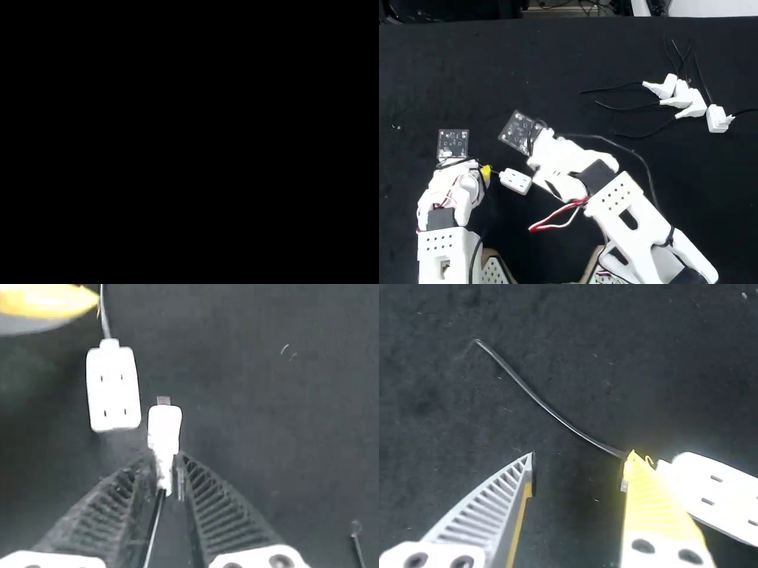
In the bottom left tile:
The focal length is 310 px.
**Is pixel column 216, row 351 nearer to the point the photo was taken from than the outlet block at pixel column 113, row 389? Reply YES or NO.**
NO

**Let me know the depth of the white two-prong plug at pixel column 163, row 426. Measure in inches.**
5.2

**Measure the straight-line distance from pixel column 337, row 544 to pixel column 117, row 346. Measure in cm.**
20.9

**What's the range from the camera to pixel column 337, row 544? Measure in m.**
0.229

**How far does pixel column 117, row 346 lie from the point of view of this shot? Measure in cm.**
19.6

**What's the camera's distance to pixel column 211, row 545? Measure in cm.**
8.4

